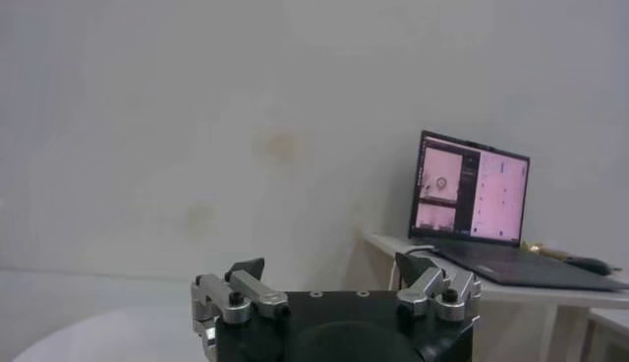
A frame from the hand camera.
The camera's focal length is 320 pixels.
How much more remote from the camera is the laptop at (470, 193) than the surface at (60, 26)?
A) 55 mm
B) 192 mm
C) 103 mm
D) 358 mm
B) 192 mm

Which one is closer to the lens, the surface at (379, 26) or the surface at (315, 338), in this image?
A) the surface at (379, 26)
B) the surface at (315, 338)
B) the surface at (315, 338)

Say how far the surface at (315, 338) is from the laptop at (470, 193).
A) 771 mm
B) 452 mm
C) 1317 mm
A) 771 mm

The surface at (589, 208) or the surface at (366, 31), farther from camera?
A) the surface at (589, 208)
B) the surface at (366, 31)
A) the surface at (589, 208)

What's the distance between the surface at (589, 208) and the surface at (60, 26)?
A) 1450 mm
B) 2084 mm
A) 1450 mm

how far between the surface at (109, 65) and the surface at (349, 281)
A) 197 mm
B) 702 mm
C) 372 mm
B) 702 mm

Find the real distance, not the image one, between the surface at (366, 31) and the surface at (379, 26).
A) 40 mm
B) 74 mm
A) 40 mm

